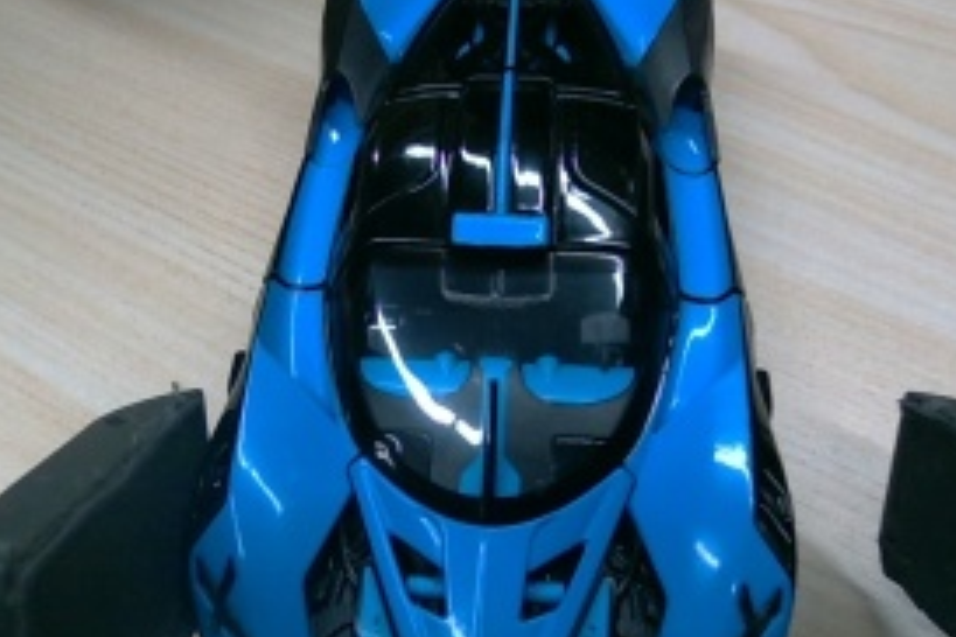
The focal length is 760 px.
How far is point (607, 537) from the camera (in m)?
0.08
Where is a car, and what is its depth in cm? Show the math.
Pixel: (495, 551)
Edge pixels: (232, 369), (754, 369)
Apparent size = 754 - 232 = 522 px
True size ~ 6.2 cm
Distance from the camera = focal length * true size / apparent size = 760 * 6.2 / 522 = 9.0 cm
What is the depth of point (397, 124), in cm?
10.3
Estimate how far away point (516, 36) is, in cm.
11.5
